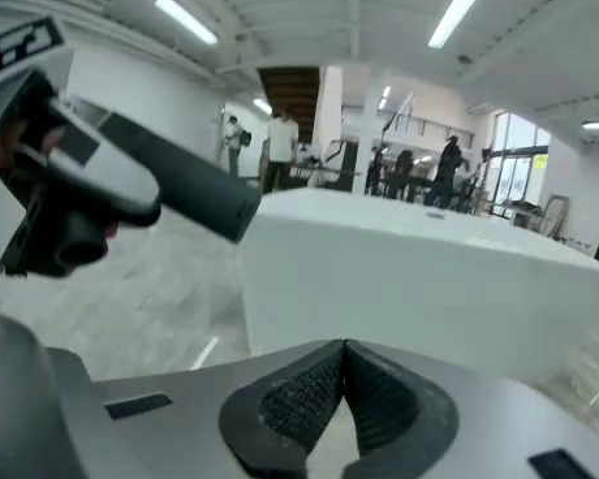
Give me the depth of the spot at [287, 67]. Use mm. Close to 3189 mm.
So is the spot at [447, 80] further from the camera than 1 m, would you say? Yes.
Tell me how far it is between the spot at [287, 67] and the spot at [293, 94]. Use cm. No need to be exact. Around 56 cm, point to point.
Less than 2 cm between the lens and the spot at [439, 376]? No.
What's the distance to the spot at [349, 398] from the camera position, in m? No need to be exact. 0.09 m from the camera.
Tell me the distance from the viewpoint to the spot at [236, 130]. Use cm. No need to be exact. The depth is 412 cm.
